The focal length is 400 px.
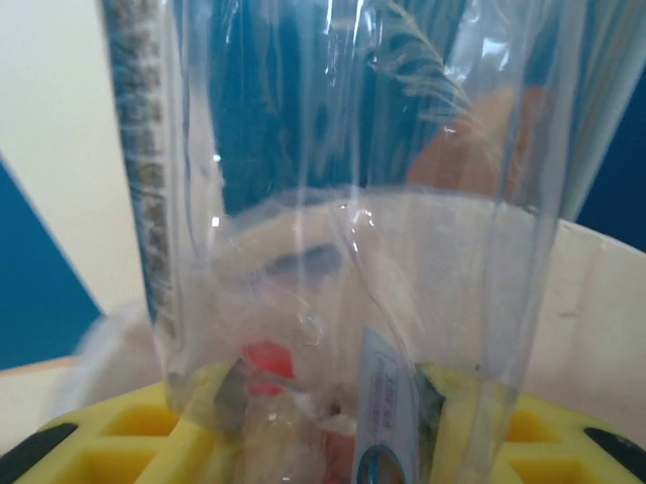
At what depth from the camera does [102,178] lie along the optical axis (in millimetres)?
262

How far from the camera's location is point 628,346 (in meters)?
0.189

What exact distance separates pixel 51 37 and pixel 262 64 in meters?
0.111

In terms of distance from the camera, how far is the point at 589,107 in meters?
0.280

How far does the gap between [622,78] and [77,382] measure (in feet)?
1.163

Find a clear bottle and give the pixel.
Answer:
(353, 182)

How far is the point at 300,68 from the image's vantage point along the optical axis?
238 millimetres

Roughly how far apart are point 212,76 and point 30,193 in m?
0.146

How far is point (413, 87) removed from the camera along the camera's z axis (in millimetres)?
266

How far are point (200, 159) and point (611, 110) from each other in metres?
0.288

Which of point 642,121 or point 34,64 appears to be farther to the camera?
point 642,121

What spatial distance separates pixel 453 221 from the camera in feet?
0.817

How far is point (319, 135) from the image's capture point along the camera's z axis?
0.869 feet

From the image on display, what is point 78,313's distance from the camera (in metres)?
0.330

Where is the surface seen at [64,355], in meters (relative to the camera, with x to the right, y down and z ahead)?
(-0.234, 0.103, 0.357)

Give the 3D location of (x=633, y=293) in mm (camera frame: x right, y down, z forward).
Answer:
(144, 24, 181)

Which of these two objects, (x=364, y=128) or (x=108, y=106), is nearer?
(x=108, y=106)

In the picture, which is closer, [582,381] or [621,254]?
[621,254]
